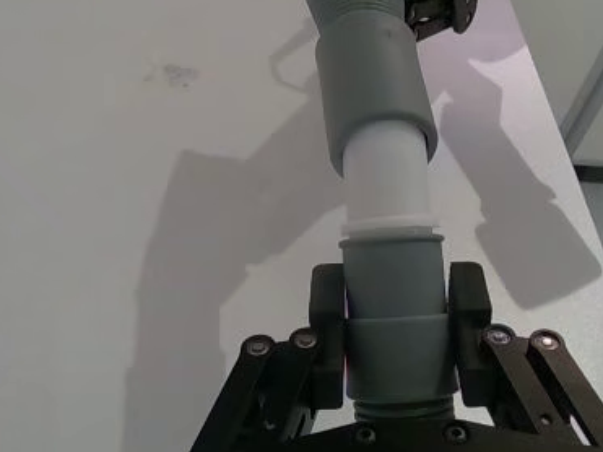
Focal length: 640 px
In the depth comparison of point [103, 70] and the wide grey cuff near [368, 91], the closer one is the wide grey cuff near [368, 91].
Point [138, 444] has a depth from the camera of 21.0 centimetres.
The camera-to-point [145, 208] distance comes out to 26.5 centimetres.
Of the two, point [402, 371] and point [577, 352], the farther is point [577, 352].
